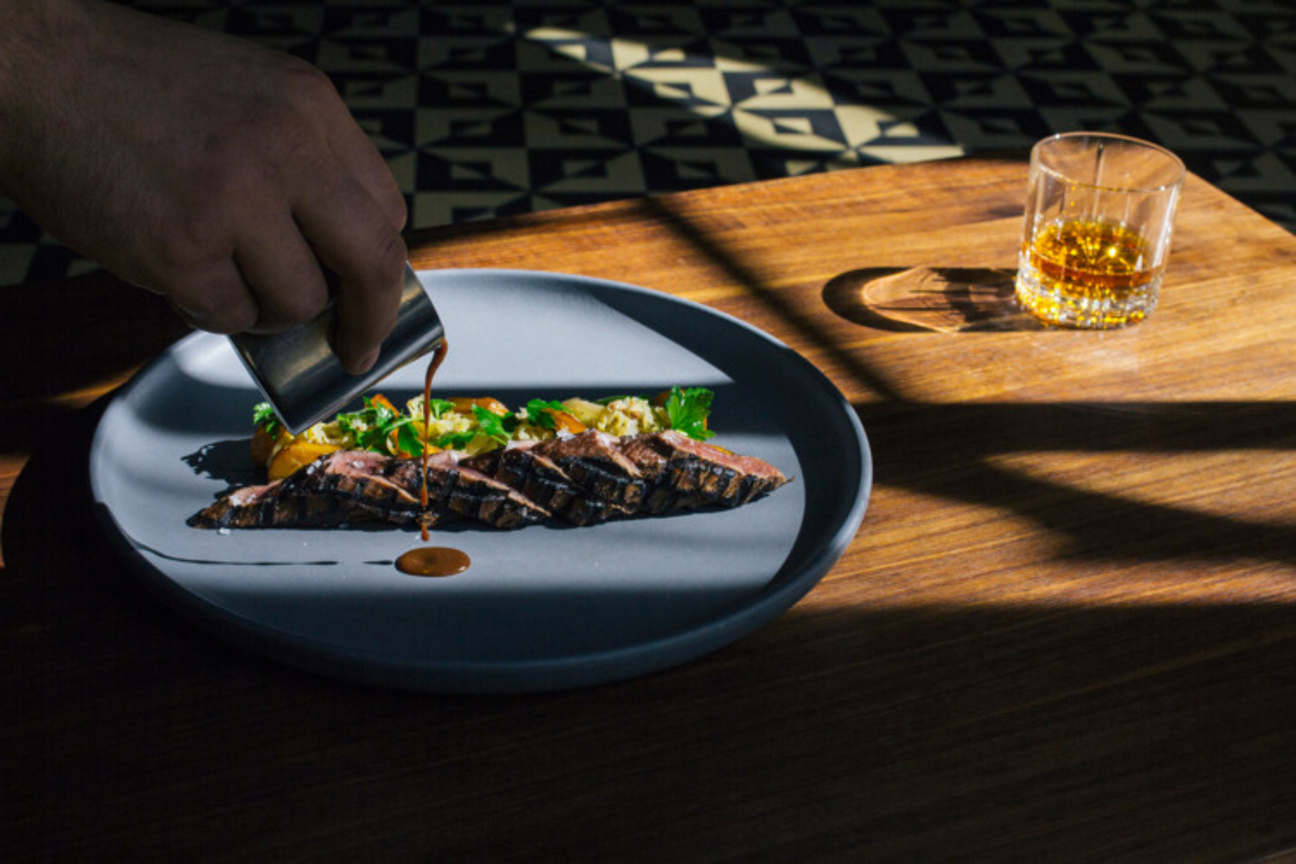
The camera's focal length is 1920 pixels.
<question>Compute the depth of point (x=408, y=491) in camera coordinates. Tell me briefly.</question>
<answer>69.4 centimetres or so.</answer>
<question>How much more distant than the gray ceramic plate seen at (x=512, y=574) is the drinking glass seen at (x=1096, y=228)? Tell me briefly.</question>
<answer>About 17.4 centimetres.</answer>
<question>What's the camera's distance to point (x=1243, y=709)? Tell me briefly.</question>
<answer>I'd say 62.7 centimetres.</answer>
<question>How far away does point (x=526, y=602) sit from the point where this was shot? Tell me briefly.</question>
<answer>Depth: 66.1 centimetres.</answer>
<question>Give me the depth of point (x=315, y=228). Tell me briefly.</question>
<answer>56.6 centimetres from the camera.</answer>
